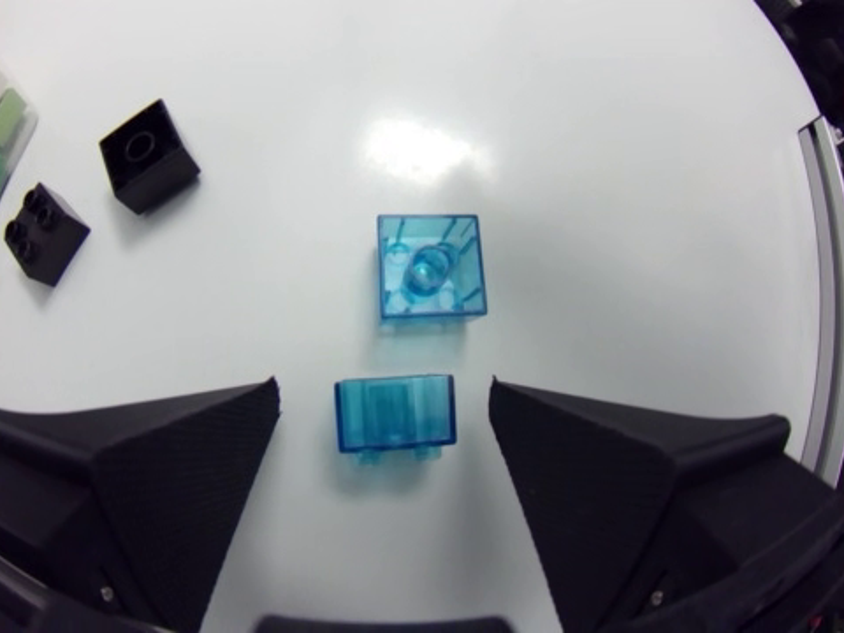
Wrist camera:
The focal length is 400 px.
The physical width of the translucent blue duplo brick @ (431, 271) comes out to 3 cm.
The distance from the camera to the black square brick turned hollow-side-up @ (150, 166) is 12 cm.
